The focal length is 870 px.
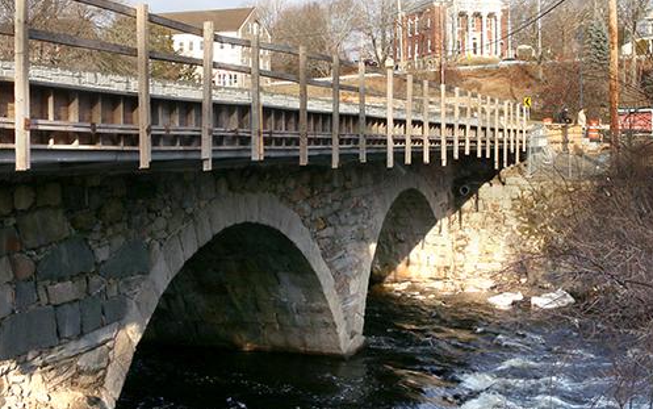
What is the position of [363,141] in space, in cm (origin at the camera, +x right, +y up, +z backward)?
(50, 87, -1205)

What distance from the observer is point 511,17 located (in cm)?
7265

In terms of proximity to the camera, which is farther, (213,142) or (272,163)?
(272,163)

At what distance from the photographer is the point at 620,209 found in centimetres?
1162

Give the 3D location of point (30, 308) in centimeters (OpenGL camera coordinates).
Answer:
(-241, -84, -700)

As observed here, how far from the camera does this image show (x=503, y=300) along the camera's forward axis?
2144 centimetres

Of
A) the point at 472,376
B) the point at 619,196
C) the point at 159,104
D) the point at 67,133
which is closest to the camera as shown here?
the point at 67,133

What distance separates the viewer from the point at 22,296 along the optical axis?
22.6 feet

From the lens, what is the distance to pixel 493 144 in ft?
80.4

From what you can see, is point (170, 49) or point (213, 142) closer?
point (213, 142)

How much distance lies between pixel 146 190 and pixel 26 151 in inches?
145

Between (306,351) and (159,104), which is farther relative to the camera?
(306,351)

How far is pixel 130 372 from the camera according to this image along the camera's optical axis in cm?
1429

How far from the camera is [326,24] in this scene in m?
70.2

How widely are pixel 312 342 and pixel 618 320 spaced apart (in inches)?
376

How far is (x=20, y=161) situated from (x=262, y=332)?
1142 centimetres

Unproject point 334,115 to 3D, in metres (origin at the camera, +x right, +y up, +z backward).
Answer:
(0.09, 1.10, -10.77)

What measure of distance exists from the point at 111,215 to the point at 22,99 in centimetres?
320

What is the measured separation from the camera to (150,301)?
28.5 feet

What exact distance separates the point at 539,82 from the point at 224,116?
144 feet

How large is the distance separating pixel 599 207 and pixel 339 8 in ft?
192

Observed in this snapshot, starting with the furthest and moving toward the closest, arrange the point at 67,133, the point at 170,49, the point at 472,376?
the point at 170,49
the point at 472,376
the point at 67,133

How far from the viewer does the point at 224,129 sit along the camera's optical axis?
798cm
